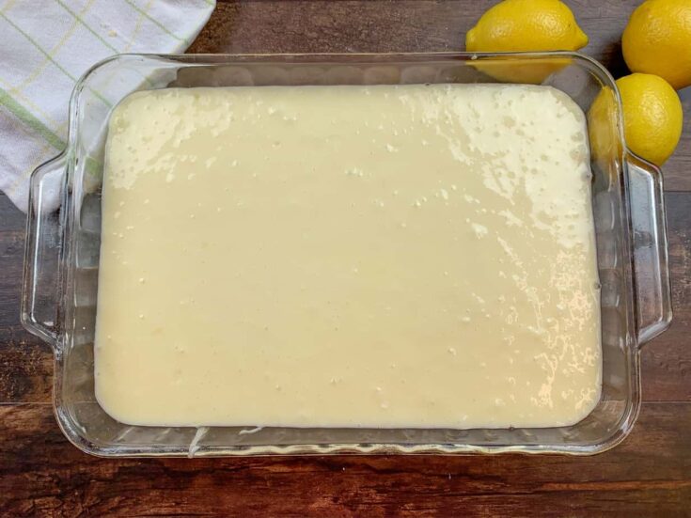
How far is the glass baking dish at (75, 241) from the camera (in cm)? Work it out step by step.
Edges: (24, 253), (669, 253)
Real span ≈ 39.7 cm
Span in the image = 669 - 24 = 645 px
Focal length ≈ 570 px
Distance from the camera = focal length * real span / span in the image = 570 * 39.7 / 645 = 35.1 cm
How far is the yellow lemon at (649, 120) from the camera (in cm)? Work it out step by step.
Edges: (645, 73), (660, 167)
Real span ≈ 5.7 cm
Span in the image = sqrt((660 - 645)^2 + (167 - 73)^2) = 95 px
Distance from the camera = focal length * real span / span in the image = 570 * 5.7 / 95 = 34.2 cm
